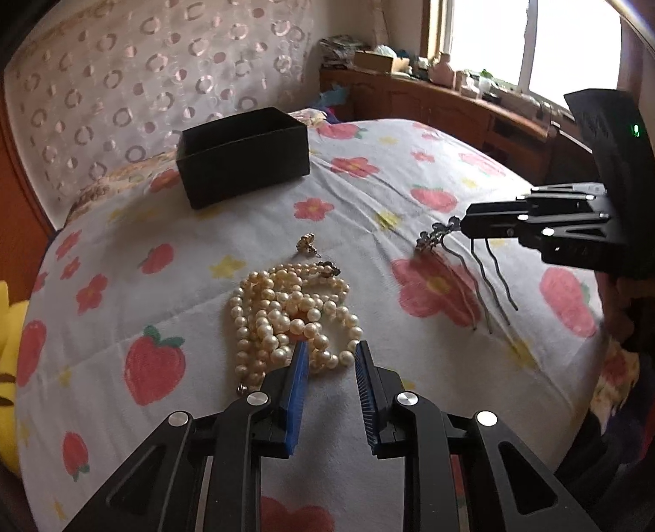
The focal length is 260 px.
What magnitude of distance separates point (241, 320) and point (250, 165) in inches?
6.07

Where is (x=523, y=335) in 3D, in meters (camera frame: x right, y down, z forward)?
(0.133, 0.045, 0.137)

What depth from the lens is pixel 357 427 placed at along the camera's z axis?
4.26 inches

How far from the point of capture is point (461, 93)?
1.105 meters

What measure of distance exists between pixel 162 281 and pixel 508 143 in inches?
55.66

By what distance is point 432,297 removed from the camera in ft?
0.530

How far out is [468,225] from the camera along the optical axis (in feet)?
0.544

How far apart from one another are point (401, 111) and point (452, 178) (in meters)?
1.469

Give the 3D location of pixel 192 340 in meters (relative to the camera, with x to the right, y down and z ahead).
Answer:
(-0.082, 0.044, 0.140)

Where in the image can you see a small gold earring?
[308, 243]

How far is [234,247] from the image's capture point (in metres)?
0.195

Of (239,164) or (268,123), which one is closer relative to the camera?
(239,164)

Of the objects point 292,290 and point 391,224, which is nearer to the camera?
point 292,290

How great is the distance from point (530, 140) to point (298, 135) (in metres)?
1.236

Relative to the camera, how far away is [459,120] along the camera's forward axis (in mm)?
1122

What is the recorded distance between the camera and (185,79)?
4.286 ft

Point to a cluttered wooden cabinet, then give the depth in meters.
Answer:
(440, 96), 1.137 meters

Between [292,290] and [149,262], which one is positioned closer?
[292,290]

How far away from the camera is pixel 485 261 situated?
7.26 inches

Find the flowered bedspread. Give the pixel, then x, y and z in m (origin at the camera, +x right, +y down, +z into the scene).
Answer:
[367,198], at (0.037, -0.063, 0.239)

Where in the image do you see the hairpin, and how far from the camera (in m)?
(435, 239), 0.191 m

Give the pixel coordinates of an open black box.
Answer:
(243, 158)
